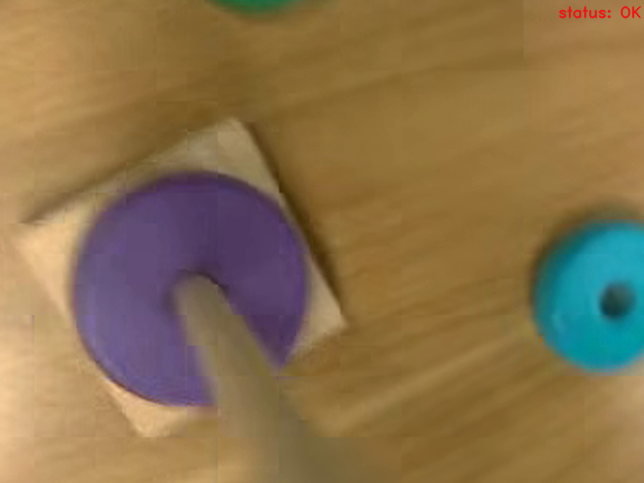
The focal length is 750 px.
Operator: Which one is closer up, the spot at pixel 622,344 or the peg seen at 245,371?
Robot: The peg seen at 245,371
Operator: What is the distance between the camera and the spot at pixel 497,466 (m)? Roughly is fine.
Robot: 0.32 metres
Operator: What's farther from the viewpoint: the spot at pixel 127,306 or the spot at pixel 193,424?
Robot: The spot at pixel 193,424
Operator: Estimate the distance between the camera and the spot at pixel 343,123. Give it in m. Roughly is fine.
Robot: 0.28 metres
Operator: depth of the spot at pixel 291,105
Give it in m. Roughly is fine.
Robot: 0.27 metres
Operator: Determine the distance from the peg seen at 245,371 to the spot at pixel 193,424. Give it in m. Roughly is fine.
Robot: 0.12 metres
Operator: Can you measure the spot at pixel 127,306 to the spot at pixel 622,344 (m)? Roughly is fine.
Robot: 0.20 metres
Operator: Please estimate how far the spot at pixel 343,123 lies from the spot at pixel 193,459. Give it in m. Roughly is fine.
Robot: 0.14 metres
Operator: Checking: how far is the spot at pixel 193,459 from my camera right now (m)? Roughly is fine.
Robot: 0.28 metres
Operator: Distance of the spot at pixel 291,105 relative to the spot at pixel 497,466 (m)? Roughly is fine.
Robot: 0.18 metres
